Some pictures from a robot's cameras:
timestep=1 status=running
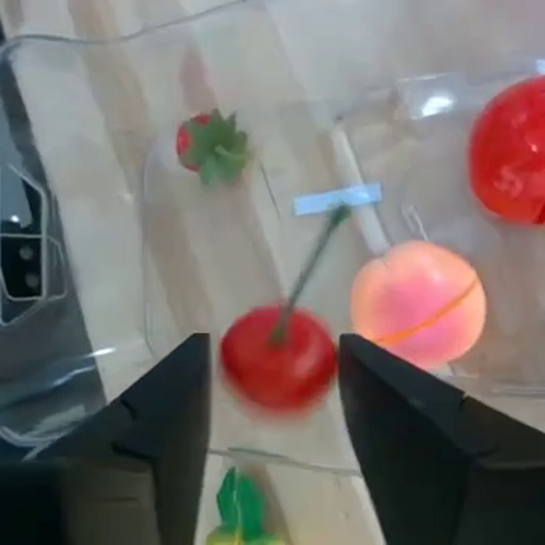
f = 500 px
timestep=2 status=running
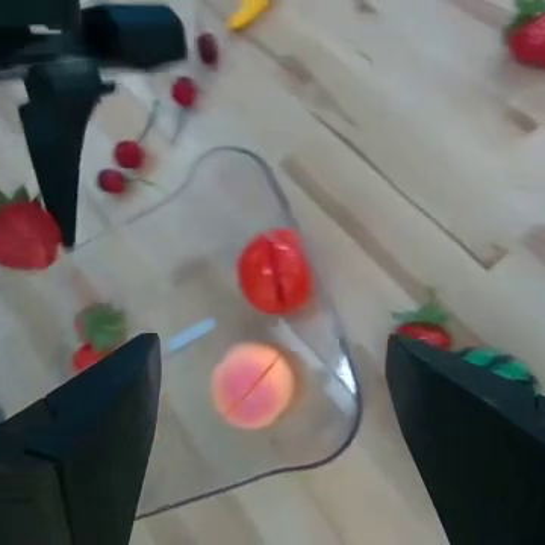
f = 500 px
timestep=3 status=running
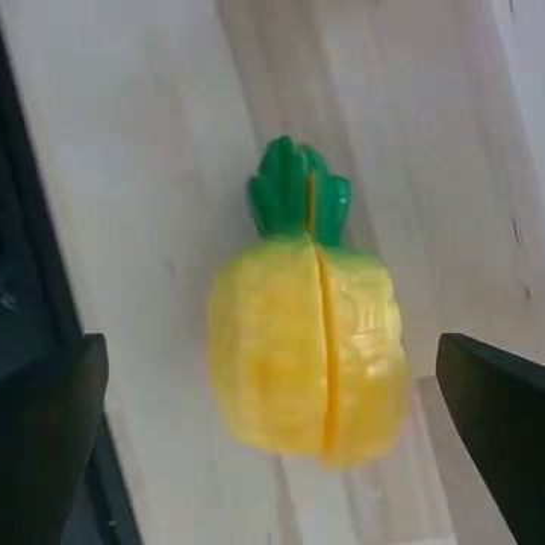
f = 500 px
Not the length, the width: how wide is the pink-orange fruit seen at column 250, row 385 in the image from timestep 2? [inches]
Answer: Around 2.1 inches across.
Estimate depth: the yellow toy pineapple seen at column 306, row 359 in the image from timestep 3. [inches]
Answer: Close to 4.4 inches.
